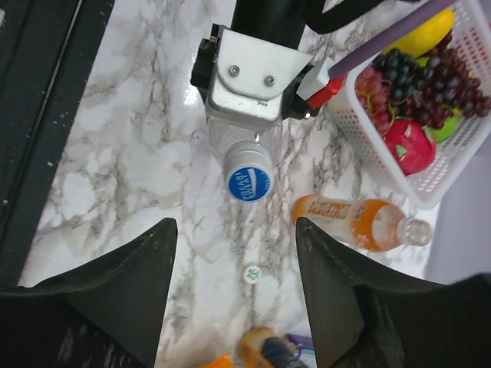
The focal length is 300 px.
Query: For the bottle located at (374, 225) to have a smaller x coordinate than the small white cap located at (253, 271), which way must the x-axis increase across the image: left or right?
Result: Left
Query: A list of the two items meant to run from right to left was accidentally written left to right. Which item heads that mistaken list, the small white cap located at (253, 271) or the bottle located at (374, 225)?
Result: The small white cap
